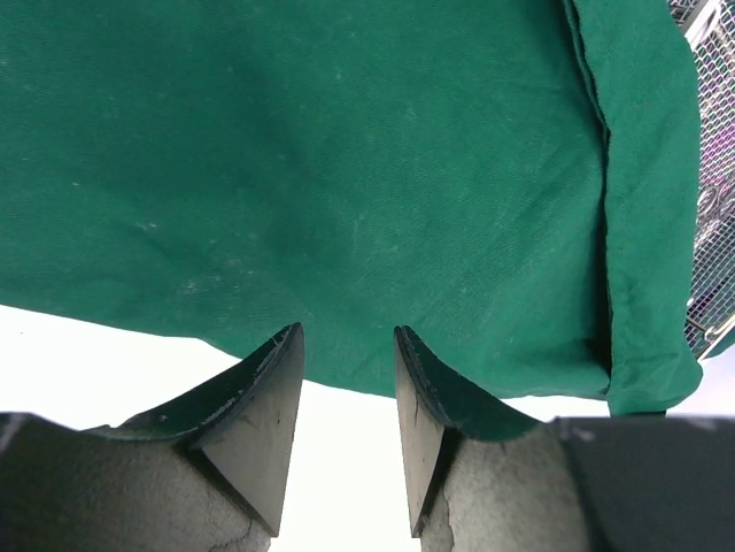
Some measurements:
Query: Looking at this photo, what's the depth of the spot at pixel (128, 177)? Reply in plain English.
Result: Along the camera's viewing axis, the spot at pixel (128, 177) is 16.9 cm out.
Query: What distance separates the spot at pixel (583, 220) from the camera? Reply in plain English.
Result: The z-distance from the camera to the spot at pixel (583, 220) is 20.2 cm.
Query: Which is the more distant of the spot at pixel (455, 304) and the spot at pixel (247, 63)? Reply in plain English.
Result: From the camera's viewpoint, the farther of the spot at pixel (455, 304) and the spot at pixel (247, 63) is the spot at pixel (455, 304).
Query: I want to know how far the spot at pixel (105, 282) is from the camera. Reply in plain English.
Result: From the lens, the spot at pixel (105, 282) is about 18.8 cm away.
Query: How far back from the lens is the spot at pixel (672, 73)? Reply in plain English.
Result: In camera coordinates, the spot at pixel (672, 73) has a depth of 16.8 cm.
Query: please estimate depth for the spot at pixel (403, 247)
Reply in plain English.
Result: In this image, the depth of the spot at pixel (403, 247) is roughly 20.0 cm.
